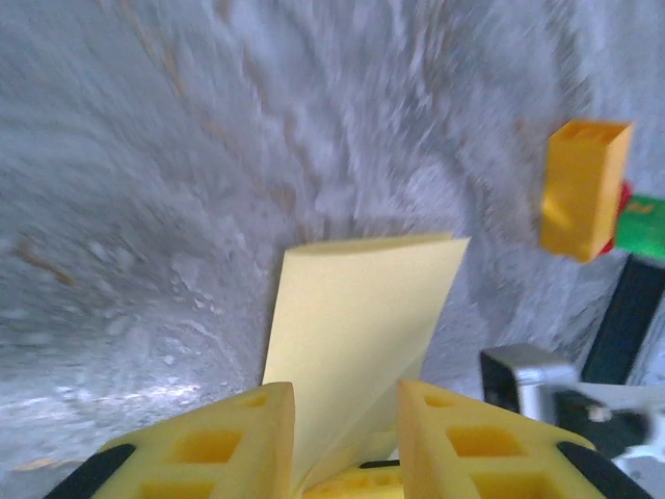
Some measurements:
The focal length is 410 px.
Operator: please estimate depth for the sheet at x=358, y=312
Robot: Its depth is about 15.8cm.
Operator: please estimate depth for the orange-yellow block at x=583, y=187
Robot: Its depth is about 22.7cm.
Operator: please estimate depth for the spot at x=34, y=321
Robot: Its depth is about 8.6cm.
